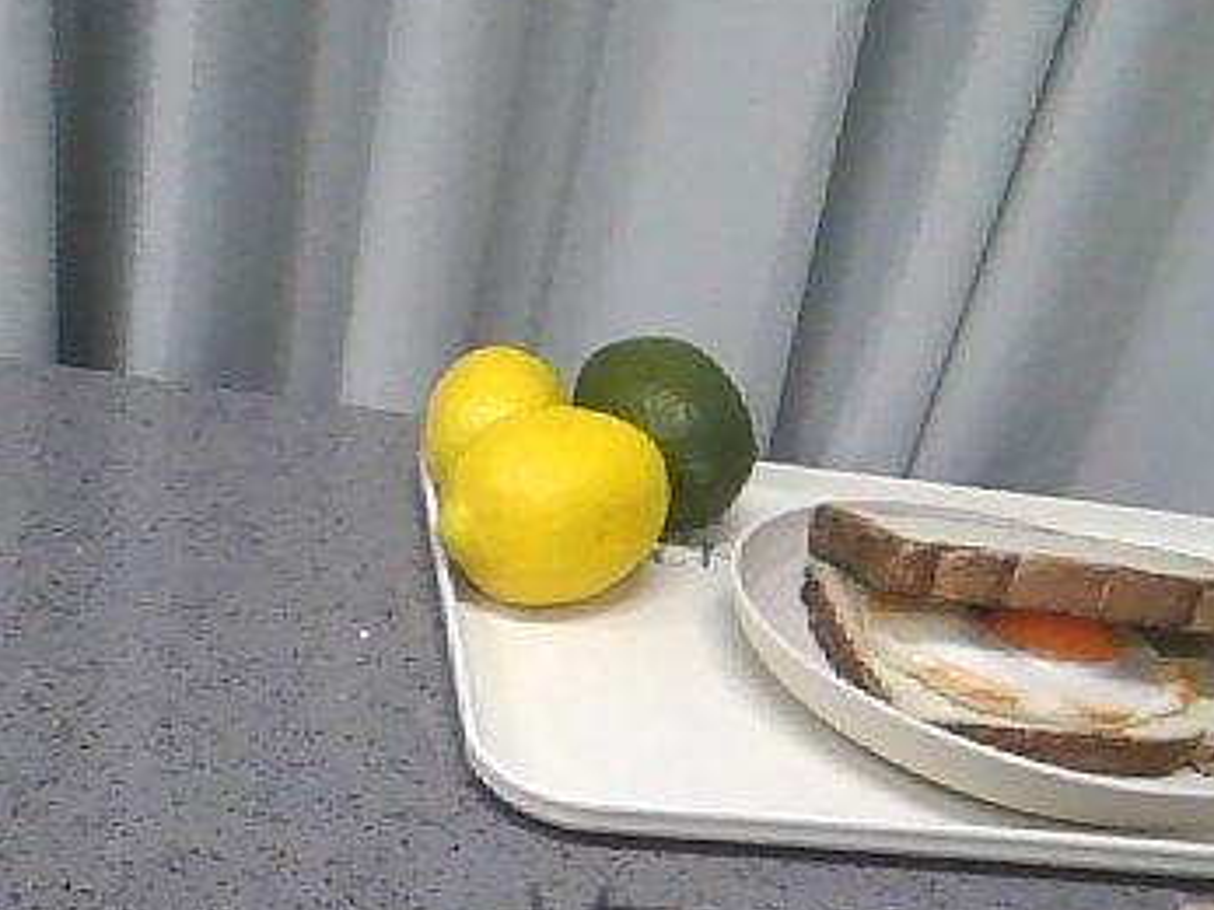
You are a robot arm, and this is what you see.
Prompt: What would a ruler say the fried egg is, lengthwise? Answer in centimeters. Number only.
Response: 10.6

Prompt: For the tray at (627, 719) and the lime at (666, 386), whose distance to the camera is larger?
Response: lime

